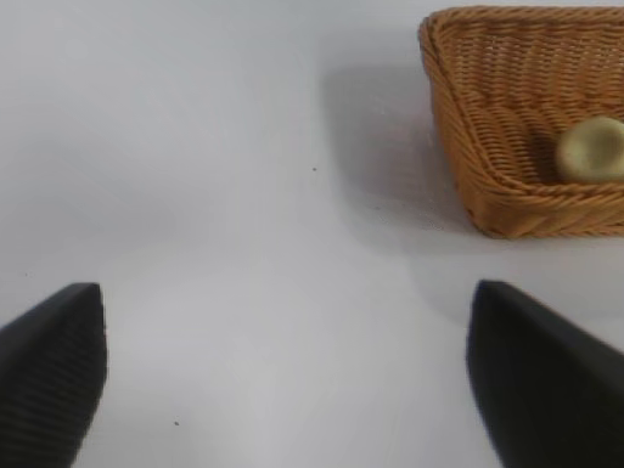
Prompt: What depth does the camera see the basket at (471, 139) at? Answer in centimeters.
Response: It's about 40.6 cm away.

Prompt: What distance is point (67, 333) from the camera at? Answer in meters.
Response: Point (67, 333) sits about 0.105 m away.

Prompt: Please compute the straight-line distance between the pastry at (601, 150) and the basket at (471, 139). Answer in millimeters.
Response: The distance is about 114 mm.

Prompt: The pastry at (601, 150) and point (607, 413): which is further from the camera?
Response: The pastry at (601, 150) is further away.

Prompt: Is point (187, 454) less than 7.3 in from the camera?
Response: no

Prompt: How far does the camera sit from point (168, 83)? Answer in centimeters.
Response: 53.4 cm from the camera.

